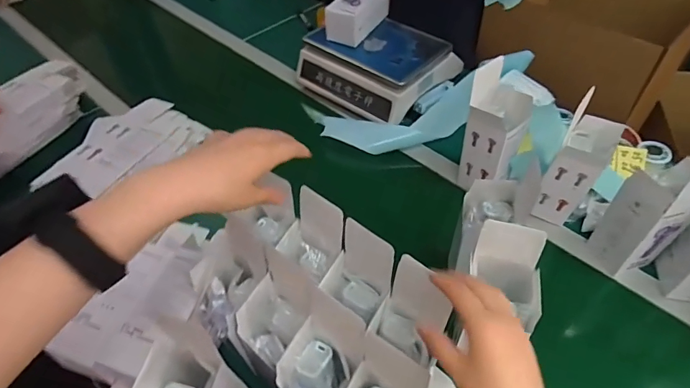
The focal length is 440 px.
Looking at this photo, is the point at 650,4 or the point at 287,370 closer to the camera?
the point at 287,370

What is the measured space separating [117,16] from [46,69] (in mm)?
612

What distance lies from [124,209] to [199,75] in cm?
150.0

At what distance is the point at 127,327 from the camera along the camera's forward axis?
0.52 m

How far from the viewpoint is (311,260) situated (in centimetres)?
53.4

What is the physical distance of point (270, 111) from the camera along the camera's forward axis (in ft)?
3.52

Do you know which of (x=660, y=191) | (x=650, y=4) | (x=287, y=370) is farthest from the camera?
(x=650, y=4)

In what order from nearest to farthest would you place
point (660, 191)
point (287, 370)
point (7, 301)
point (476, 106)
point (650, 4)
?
point (7, 301), point (287, 370), point (660, 191), point (476, 106), point (650, 4)

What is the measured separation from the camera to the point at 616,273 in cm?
68.3

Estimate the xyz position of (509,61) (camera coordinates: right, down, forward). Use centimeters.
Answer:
(35.3, -28.4, 92.8)

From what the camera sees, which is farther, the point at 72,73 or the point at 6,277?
the point at 72,73

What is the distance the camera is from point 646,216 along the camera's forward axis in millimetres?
603

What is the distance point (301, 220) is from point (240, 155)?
20.1 centimetres

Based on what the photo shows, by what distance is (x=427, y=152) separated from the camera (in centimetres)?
89.1

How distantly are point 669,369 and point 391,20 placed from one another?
2.917 ft

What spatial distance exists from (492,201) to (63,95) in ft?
2.75

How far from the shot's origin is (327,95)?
98.7 centimetres

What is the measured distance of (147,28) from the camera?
1532mm

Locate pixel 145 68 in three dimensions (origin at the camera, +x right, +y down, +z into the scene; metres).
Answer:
(-0.688, -0.432, 1.554)

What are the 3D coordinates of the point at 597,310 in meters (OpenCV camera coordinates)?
(0.470, 0.217, 0.785)

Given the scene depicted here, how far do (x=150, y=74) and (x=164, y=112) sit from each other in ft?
2.46

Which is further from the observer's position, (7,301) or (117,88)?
(117,88)

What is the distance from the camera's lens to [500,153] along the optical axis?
2.335 ft
